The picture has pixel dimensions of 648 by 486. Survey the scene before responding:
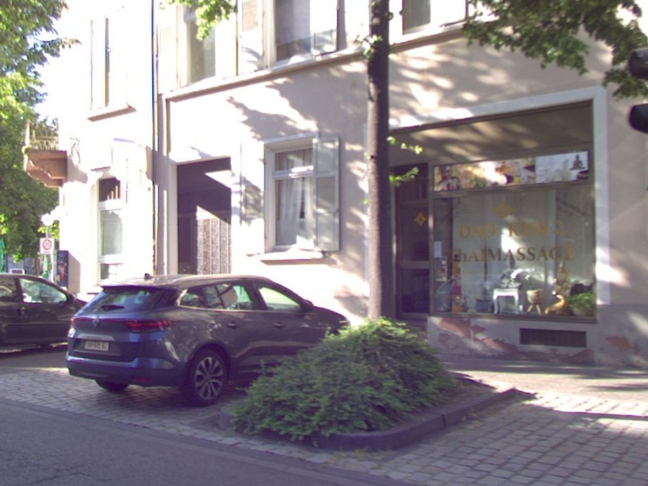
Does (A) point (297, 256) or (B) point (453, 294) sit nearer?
(B) point (453, 294)

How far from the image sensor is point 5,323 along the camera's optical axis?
451 inches

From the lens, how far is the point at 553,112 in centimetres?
1190

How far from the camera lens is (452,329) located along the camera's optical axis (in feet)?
41.2

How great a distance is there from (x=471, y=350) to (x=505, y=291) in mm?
1341

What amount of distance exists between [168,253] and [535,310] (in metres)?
8.16

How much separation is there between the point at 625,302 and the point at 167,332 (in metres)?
7.24

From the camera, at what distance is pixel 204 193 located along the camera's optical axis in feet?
52.8

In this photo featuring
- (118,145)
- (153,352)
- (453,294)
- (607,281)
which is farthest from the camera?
(118,145)

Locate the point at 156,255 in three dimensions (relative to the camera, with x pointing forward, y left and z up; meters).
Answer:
(16.43, 4.01, -0.31)

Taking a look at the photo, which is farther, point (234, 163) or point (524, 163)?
point (234, 163)

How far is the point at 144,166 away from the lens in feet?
55.4

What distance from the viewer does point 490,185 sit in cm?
1243

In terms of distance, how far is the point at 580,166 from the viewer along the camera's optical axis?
11.7 m

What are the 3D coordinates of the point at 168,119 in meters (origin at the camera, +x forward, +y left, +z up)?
(16.50, 3.73, 2.90)

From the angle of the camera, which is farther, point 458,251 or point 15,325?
point 458,251

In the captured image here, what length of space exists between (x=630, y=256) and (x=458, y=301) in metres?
3.19

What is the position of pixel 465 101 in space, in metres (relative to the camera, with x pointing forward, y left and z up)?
(12.67, -2.41, 2.39)

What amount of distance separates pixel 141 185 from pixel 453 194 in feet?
26.0

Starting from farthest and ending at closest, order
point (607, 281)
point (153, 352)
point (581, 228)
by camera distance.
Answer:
point (581, 228), point (607, 281), point (153, 352)

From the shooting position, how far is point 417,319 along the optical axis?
14851mm

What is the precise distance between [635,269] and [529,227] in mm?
2098

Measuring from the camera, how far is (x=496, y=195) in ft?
43.2
